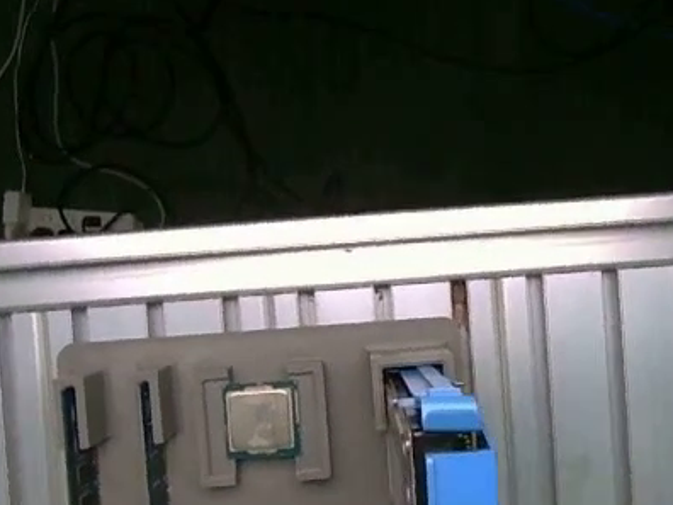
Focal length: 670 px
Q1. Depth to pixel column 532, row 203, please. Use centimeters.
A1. 34.8 cm

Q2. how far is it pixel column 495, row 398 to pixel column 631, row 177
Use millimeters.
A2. 938 mm

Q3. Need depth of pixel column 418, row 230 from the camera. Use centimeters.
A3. 35.0 cm

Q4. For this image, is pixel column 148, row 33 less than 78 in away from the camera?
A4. yes

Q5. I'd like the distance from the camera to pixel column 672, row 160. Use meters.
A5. 1.148 m

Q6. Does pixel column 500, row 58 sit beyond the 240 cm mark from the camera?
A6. no

